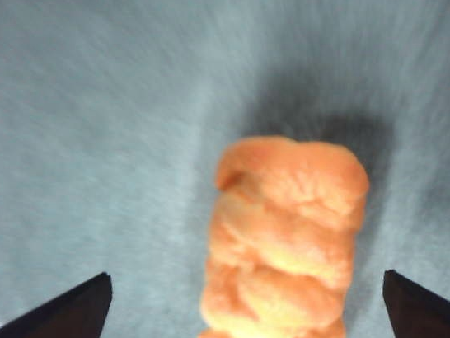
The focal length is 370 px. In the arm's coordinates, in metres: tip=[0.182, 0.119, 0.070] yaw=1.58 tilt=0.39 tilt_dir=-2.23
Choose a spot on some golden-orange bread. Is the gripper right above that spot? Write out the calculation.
Golden-orange bread: pixel (282, 261)
Going straight down, the gripper lands at: (252, 281)
Gap right in the image ≈ 0.009 m
Gap up in the image ≈ 0.007 m
Image right, in the arm's axes = (cos(yaw), sin(yaw)) = (cos(1.58), sin(1.58)) = (-0.009, 1.000)
Image up, in the arm's axes = (-sin(yaw), cos(yaw)) = (-1.000, -0.009)
Move = gap right × image right + gap up × image up = 0.009 × (-0.009, 1.000) + 0.007 × (-1.000, -0.009) = (-0.007, 0.009) m
New position = tip + move = (0.182, 0.119) + (-0.007, 0.009) = (0.175, 0.128) m
Distance to move = √((-0.007)² + 0.009²) = 0.011 m
Lined up (within 0.02 m)? 0.011 < 0.02, so yes
